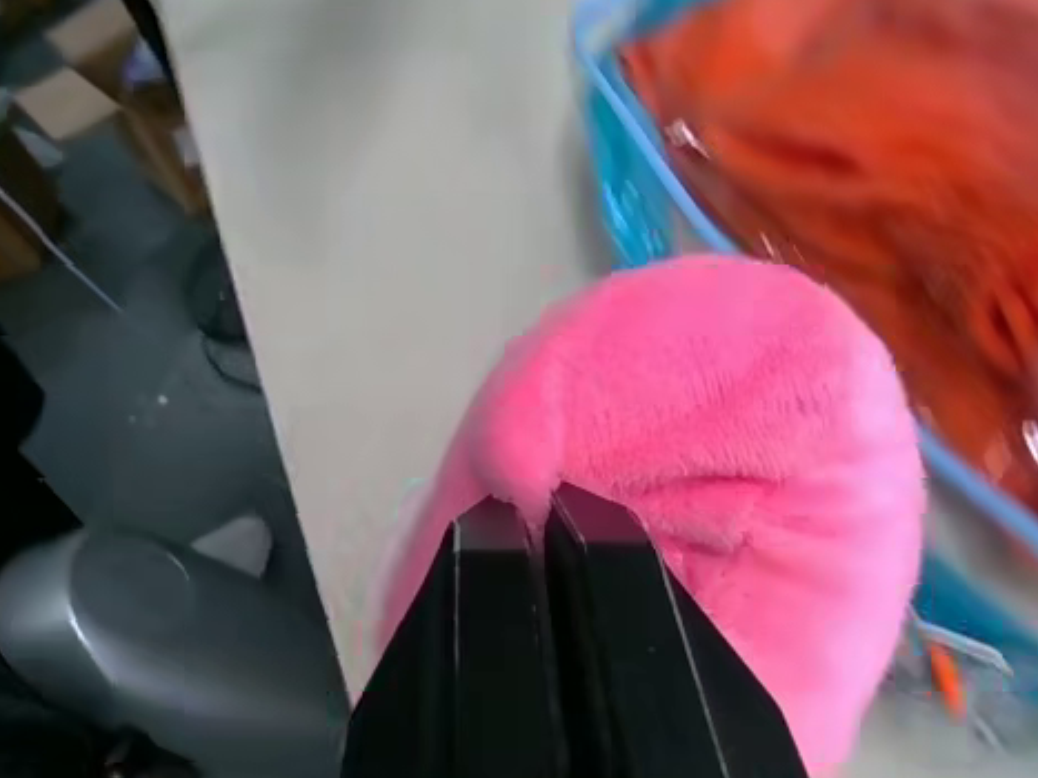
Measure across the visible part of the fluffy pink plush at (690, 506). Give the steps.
Physical span ≈ 5.9 cm
Endpoints: (443, 458), (919, 551)
Span in the image = sqrt((919 - 443)^2 + (551 - 458)^2) = 485 px
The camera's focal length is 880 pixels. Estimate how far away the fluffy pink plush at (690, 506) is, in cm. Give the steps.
Depth = focal length * physical span / span in the image = 880 * 5.9 / 485 = 10.7 cm
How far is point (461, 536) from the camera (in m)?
0.08
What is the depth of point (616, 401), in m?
0.10
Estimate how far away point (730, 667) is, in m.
0.07
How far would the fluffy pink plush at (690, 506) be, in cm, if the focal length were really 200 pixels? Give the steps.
Depth = focal length * physical span / span in the image = 200 * 5.9 / 485 = 2.4 cm
